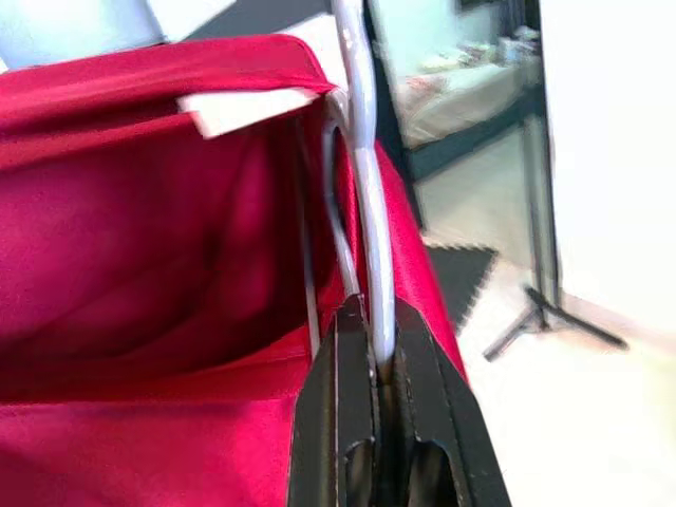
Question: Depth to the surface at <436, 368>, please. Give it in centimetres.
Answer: Looks like 7.5 cm.

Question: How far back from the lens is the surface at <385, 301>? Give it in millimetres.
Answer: It's 80 mm away.

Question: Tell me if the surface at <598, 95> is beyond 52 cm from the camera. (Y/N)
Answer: Y

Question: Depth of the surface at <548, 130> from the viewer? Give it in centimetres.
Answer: I'd say 94.9 cm.

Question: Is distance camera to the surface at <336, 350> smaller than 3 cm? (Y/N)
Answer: N

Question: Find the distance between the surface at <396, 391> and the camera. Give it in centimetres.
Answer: It's roughly 7.5 cm from the lens.

